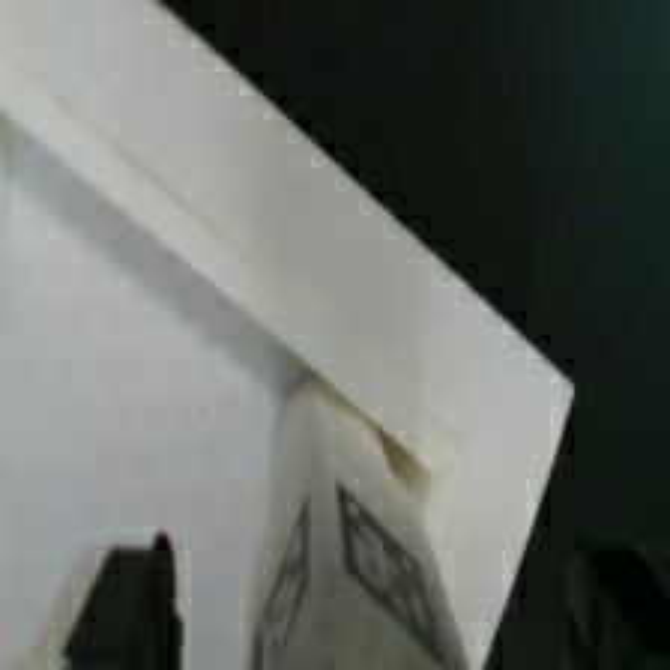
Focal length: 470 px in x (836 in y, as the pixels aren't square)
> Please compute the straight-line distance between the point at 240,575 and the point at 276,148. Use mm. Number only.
78
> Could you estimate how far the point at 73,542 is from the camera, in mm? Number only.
139
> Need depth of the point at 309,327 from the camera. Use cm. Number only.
11.0
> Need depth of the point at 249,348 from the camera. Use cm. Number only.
13.6
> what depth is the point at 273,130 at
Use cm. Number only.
10.4
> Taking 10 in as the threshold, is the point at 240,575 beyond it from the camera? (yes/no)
No
